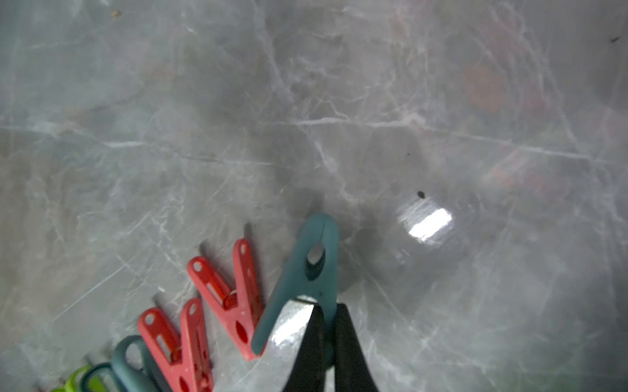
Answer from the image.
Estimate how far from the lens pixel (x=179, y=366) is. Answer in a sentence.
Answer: The estimated depth of pixel (x=179, y=366) from the camera is 0.112 m.
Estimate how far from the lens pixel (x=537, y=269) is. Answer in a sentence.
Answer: The estimated depth of pixel (x=537, y=269) from the camera is 0.101 m.
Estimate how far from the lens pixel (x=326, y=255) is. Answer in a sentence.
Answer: The estimated depth of pixel (x=326, y=255) from the camera is 0.099 m.
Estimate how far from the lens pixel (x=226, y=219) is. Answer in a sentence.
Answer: The estimated depth of pixel (x=226, y=219) from the camera is 0.114 m.
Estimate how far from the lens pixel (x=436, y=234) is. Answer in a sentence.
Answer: The estimated depth of pixel (x=436, y=234) from the camera is 0.104 m.
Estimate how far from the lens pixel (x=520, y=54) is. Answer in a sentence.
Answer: The estimated depth of pixel (x=520, y=54) from the camera is 0.092 m.
